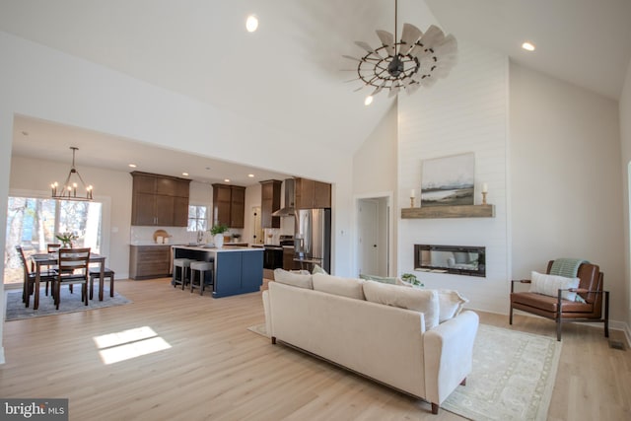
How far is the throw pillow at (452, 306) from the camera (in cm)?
244.3
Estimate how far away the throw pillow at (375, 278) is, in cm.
293.8
